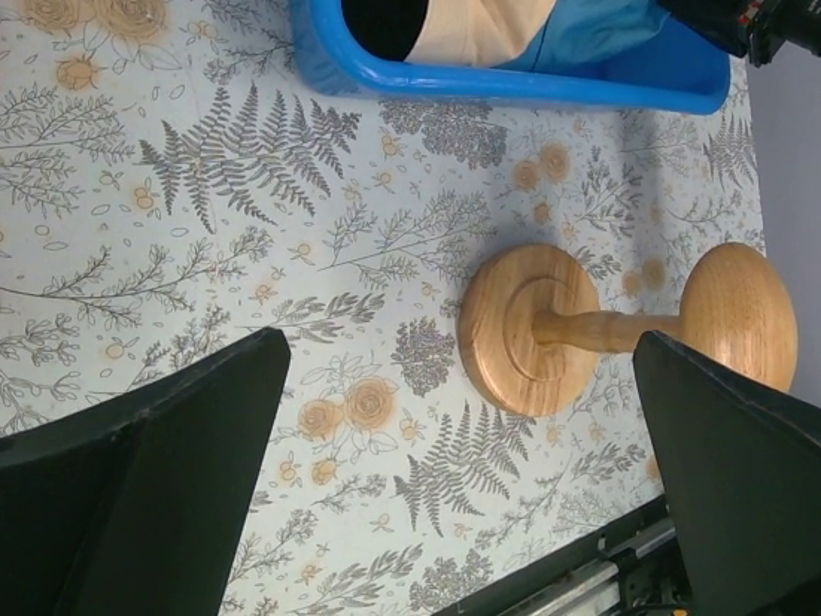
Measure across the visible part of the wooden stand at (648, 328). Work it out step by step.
Real span: about 24.8 cm
Opposite edges: (459, 330), (796, 328)
Span in pixels = sqrt((796 - 459)^2 + (330 - 328)^2) = 337 px
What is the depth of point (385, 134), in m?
0.463
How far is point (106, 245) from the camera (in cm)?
35.0
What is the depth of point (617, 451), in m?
0.600
